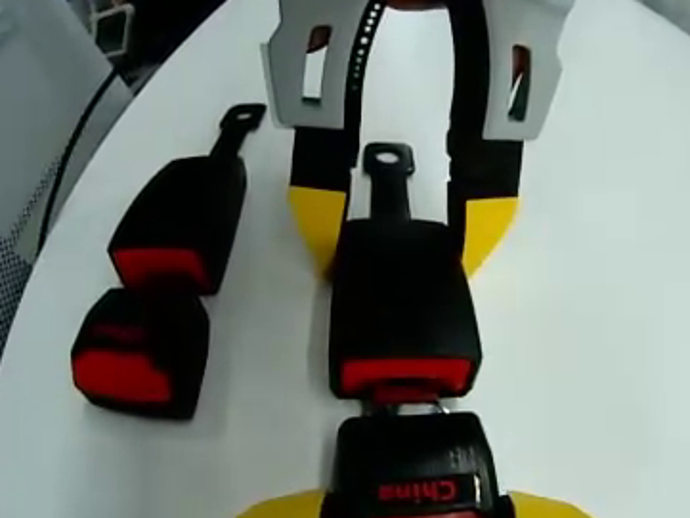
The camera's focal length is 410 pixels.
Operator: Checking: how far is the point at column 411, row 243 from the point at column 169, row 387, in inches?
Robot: 4.2 in
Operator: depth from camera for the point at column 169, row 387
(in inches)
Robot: 5.0 in
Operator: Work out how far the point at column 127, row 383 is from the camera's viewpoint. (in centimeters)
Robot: 12.8 cm
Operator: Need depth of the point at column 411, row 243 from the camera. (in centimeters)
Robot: 16.0 cm
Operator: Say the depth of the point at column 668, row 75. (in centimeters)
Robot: 42.2 cm
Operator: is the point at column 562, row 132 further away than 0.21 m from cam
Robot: yes
